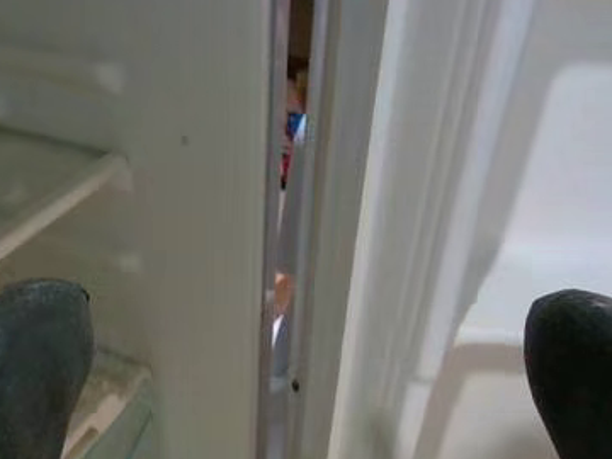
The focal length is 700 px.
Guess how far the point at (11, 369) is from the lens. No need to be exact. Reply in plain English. Its depth is about 7 centimetres.
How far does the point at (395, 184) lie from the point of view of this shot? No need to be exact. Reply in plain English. Roughly 31 centimetres from the viewpoint.
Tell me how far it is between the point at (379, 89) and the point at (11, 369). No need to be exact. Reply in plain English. About 26 centimetres, straight-line.
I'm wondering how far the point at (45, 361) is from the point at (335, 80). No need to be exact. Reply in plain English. It comes to 28 centimetres.
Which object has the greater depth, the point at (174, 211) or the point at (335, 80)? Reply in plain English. My answer is the point at (174, 211).
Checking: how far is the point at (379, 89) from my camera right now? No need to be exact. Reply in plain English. 31 centimetres from the camera.
